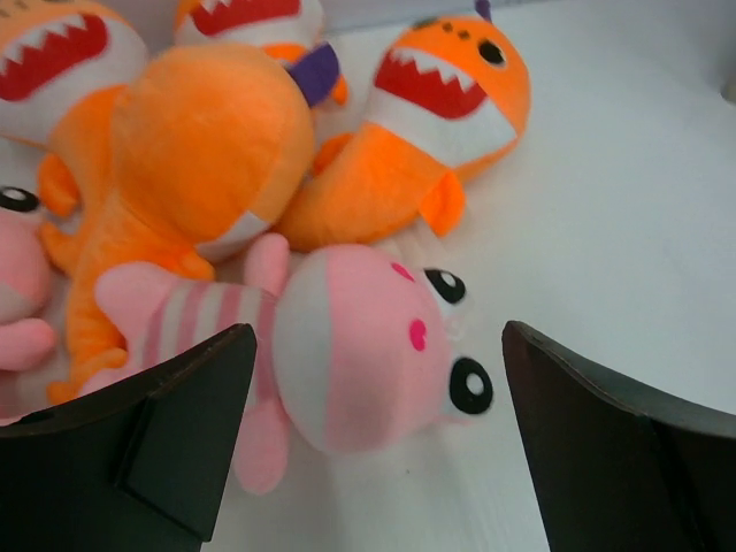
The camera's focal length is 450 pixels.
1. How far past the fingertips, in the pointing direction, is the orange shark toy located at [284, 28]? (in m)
Roughly 0.271 m.
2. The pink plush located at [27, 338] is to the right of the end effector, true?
no
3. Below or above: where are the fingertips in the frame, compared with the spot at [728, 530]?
In the frame, the fingertips are above the spot at [728, 530].
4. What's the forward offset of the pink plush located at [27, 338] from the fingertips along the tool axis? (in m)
I'd say 0.052 m.
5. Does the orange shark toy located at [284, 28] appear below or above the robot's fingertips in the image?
The orange shark toy located at [284, 28] appears above the robot's fingertips in the image.
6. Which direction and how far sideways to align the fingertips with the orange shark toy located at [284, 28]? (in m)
Should be 0.070 m left.
